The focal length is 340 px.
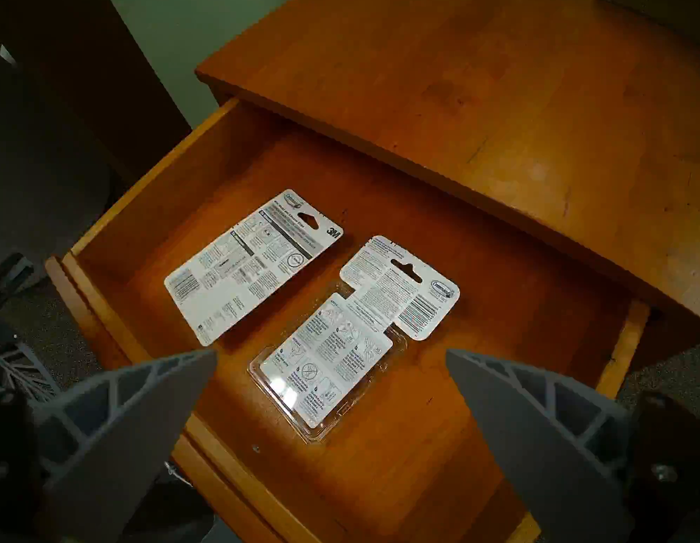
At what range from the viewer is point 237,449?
0.221m

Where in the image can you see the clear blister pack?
(341, 353)

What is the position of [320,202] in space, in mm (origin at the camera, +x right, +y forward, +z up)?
(-33, 385, 79)

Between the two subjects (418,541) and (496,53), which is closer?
(418,541)

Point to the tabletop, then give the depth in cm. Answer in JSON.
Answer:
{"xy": [518, 78], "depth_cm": 29.0}

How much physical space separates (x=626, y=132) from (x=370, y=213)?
0.245 metres

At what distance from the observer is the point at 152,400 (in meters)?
0.075

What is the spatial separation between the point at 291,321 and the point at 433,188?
0.685 ft

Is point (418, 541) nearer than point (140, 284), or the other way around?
point (418, 541)

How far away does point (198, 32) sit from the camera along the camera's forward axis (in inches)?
26.17

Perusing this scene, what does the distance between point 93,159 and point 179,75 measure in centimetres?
55.8

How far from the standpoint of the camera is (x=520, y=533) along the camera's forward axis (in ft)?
0.567

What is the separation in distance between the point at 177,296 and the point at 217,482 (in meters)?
0.185

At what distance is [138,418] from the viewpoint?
0.070 m

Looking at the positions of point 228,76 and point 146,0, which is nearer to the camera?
point 228,76

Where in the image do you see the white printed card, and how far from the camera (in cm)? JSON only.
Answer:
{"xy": [252, 264], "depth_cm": 33.2}

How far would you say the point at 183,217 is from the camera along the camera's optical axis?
394mm

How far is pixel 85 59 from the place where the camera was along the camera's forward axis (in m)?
0.497

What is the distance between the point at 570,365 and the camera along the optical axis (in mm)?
271

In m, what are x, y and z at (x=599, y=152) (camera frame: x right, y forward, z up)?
(0.195, 0.244, 0.091)

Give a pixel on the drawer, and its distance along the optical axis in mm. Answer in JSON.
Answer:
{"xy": [121, 227], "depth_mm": 332}
